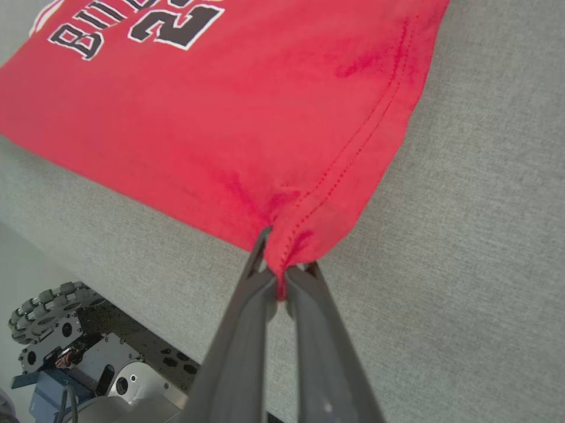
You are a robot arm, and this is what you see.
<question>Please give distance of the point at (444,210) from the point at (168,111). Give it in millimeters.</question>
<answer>191 mm</answer>
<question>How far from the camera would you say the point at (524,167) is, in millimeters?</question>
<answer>171 mm</answer>
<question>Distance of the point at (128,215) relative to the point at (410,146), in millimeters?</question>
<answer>224 mm</answer>
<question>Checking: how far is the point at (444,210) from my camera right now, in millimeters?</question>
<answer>178 mm</answer>
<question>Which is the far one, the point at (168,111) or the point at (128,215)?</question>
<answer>the point at (128,215)</answer>
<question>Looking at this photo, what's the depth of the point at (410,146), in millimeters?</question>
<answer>189 mm</answer>
